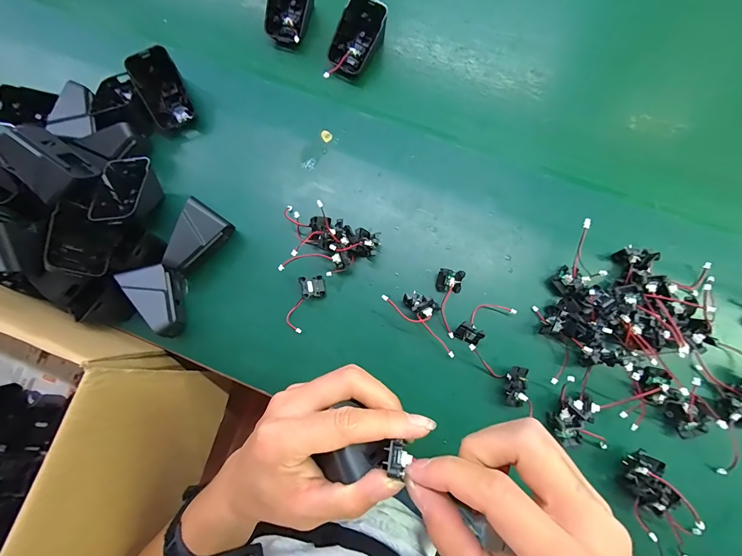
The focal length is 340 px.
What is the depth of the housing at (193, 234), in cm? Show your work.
Endpoints: (213, 210), (171, 270)
Physical size ≈ 6.9 cm
Apparent size = √((213 - 171)² + (270 - 210)²) = 73 px
Depth = focal length · physical size / apparent size = 340 · 6.9 / 73 = 32.1 cm
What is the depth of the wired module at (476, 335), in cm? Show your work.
Endpoints: (469, 347), (515, 309)
Physical size ≈ 5.5 cm
Apparent size = √((515 - 469)² + (347 - 309)²) = 60 px
Depth = focal length · physical size / apparent size = 340 · 5.5 / 60 = 31.2 cm
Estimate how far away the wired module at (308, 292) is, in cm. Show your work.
Endpoints: (318, 275), (298, 334)
Physical size ≈ 5.9 cm
Apparent size = √((318 - 298)² + (334 - 275)²) = 62 px
Depth = focal length · physical size / apparent size = 340 · 5.9 / 62 = 32.4 cm
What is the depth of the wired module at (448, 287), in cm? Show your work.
Endpoints: (462, 270), (449, 337)
Physical size ≈ 6.4 cm
Apparent size = √((462 - 449)² + (337 - 270)²) = 68 px
Depth = focal length · physical size / apparent size = 340 · 6.4 / 68 = 32.0 cm
